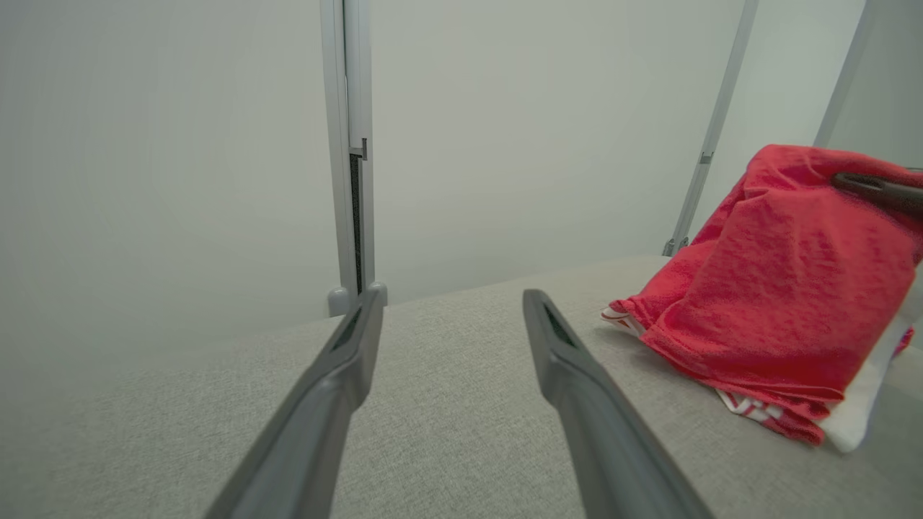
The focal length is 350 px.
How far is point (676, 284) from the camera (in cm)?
29.6
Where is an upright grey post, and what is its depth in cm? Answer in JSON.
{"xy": [349, 145], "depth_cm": 56.4}
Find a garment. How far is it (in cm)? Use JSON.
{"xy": [779, 288], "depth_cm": 24.3}
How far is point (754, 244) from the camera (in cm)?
25.3
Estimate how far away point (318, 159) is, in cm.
54.2
